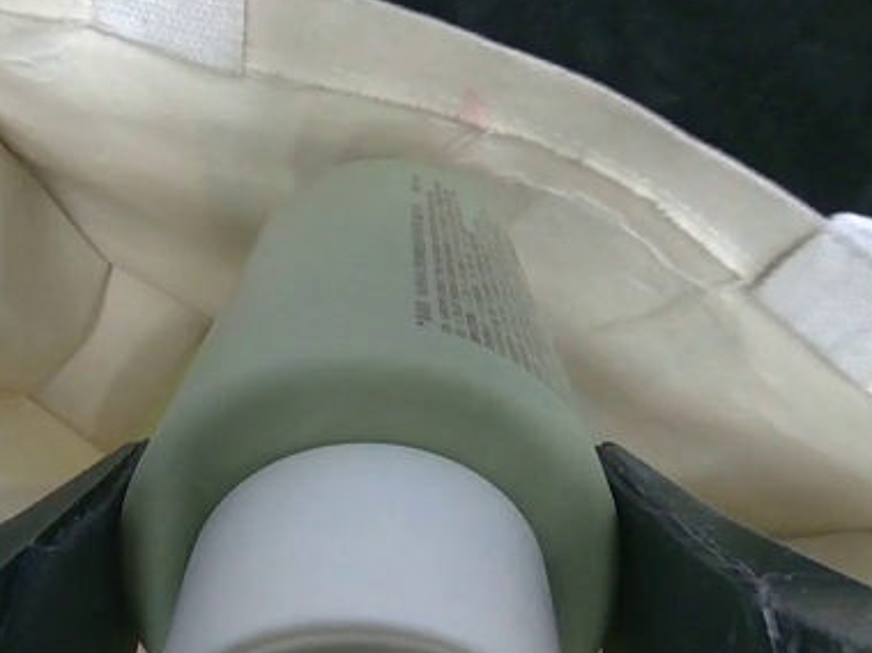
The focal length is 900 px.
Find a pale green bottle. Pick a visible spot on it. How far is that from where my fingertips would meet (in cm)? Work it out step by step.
Where the fingertips would meet: pixel (372, 459), depth ≈ 14.9 cm
Pale green bottle: pixel (369, 362), depth ≈ 10.6 cm
Ahead = object depth − fingertip depth = 10.6 − 14.9 = -4.3 cm
Right of the fingertips ≈ 0.0 cm
Down from the fingertips ≈ -1.7 cm
Distance = √(ahead² + right² + down²) = √((-4.3)² + 0.0² + (-1.7)²) = 4.6 cm
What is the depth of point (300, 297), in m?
0.126
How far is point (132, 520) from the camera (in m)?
0.117
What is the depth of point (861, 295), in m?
0.200
